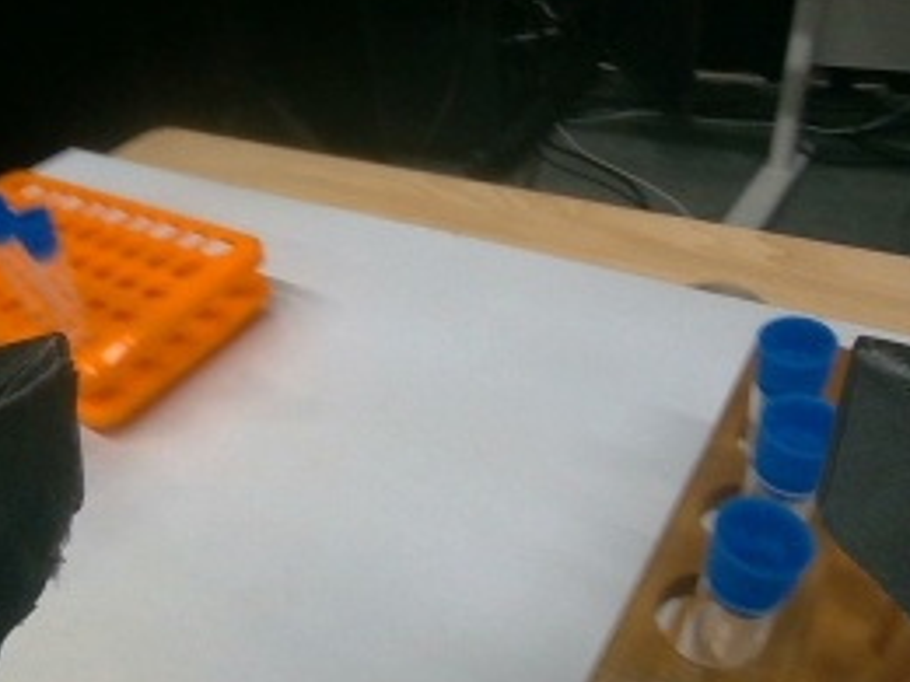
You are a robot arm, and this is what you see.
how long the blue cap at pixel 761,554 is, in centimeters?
2.1 centimeters
